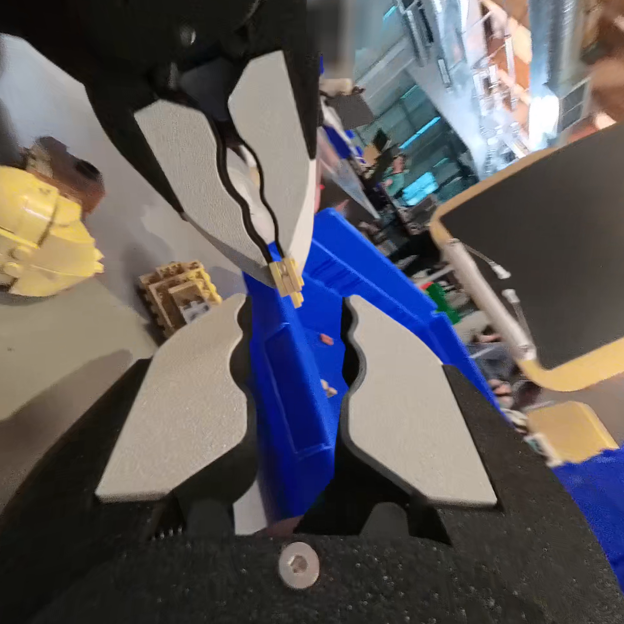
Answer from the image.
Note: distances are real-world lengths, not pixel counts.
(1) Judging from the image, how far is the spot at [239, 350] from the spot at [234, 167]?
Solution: ~28.5 cm
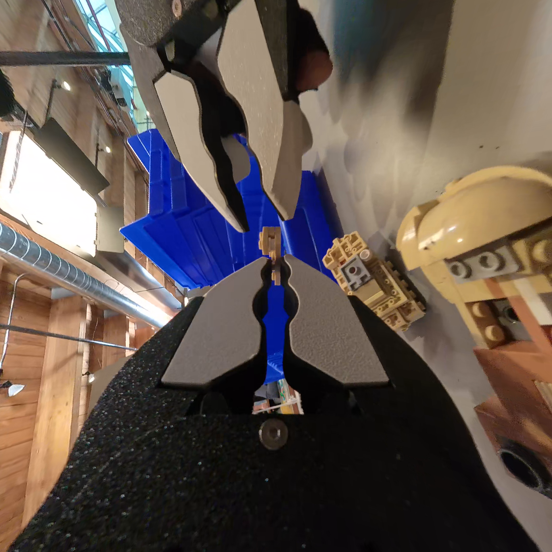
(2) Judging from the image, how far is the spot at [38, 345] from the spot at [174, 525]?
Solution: ~419.4 cm
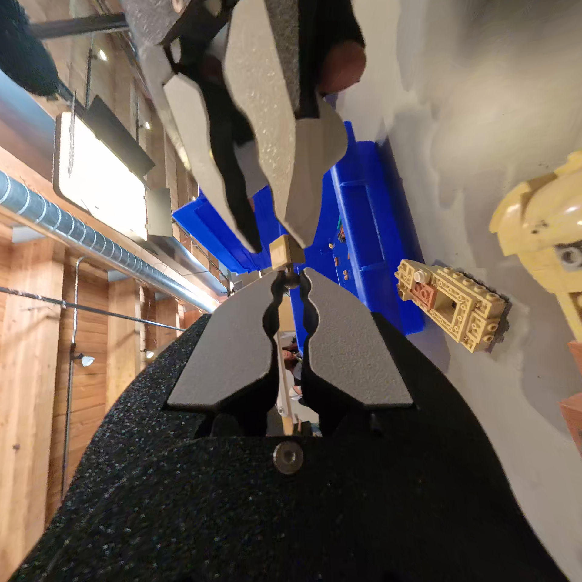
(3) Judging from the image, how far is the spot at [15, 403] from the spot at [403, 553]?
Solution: ~314.5 cm
